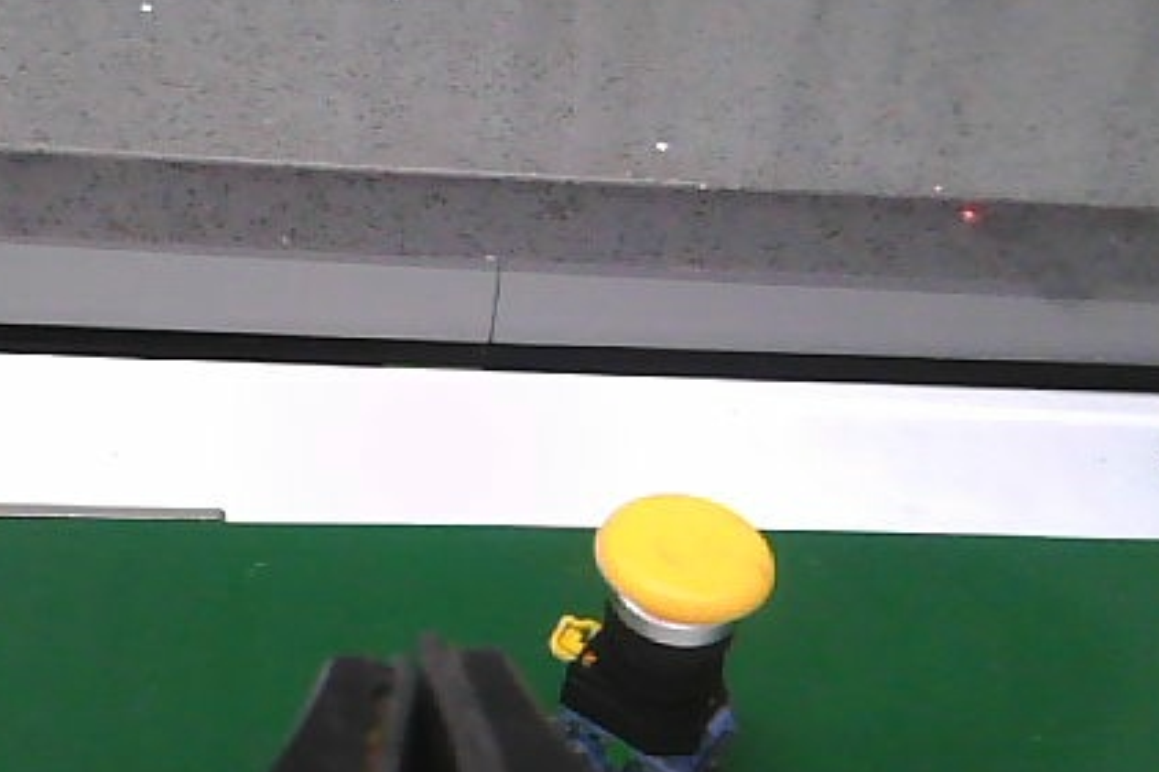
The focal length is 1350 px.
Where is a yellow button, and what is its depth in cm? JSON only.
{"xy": [682, 559], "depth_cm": 29.0}
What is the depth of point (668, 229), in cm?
55.2
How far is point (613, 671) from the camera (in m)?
0.305
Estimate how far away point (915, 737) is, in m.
0.351
